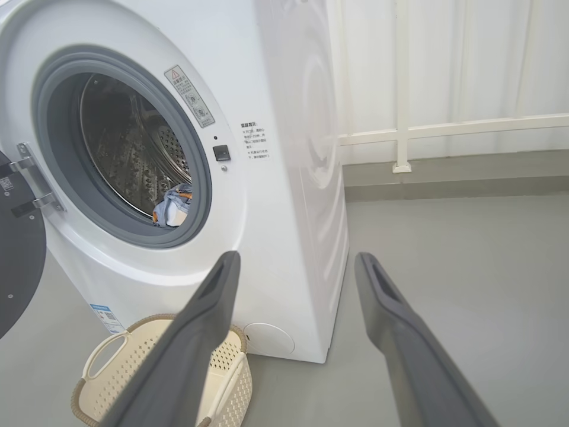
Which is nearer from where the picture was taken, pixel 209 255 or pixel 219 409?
pixel 219 409

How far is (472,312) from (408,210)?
433mm

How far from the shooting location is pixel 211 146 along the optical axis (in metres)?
0.39

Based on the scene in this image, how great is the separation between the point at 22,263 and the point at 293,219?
0.49 metres

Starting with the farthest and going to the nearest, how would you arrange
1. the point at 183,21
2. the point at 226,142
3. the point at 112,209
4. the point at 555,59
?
1. the point at 555,59
2. the point at 112,209
3. the point at 226,142
4. the point at 183,21

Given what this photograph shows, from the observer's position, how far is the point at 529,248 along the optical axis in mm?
692

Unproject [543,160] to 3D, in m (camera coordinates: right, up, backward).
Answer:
(0.850, 0.175, -0.918)

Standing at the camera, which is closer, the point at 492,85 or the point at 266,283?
the point at 266,283

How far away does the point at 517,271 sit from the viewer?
63.8 cm

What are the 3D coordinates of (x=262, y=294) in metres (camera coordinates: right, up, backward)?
(-0.037, -0.134, -0.480)

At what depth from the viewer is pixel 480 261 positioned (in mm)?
690

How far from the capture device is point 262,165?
36.1cm

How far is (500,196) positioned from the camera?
2.974ft

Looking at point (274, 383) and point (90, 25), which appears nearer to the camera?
point (90, 25)

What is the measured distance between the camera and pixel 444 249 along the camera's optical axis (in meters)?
0.76

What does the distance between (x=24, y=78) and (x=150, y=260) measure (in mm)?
348

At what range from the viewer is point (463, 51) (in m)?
0.86

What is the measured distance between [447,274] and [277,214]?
51.1 cm

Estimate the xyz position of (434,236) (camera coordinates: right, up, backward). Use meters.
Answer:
(0.420, -0.064, -0.811)

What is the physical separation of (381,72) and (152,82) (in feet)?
2.68

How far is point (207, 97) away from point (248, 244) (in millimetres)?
209

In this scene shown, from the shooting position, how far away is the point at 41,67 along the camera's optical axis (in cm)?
39.8

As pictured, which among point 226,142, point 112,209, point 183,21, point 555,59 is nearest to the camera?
point 183,21
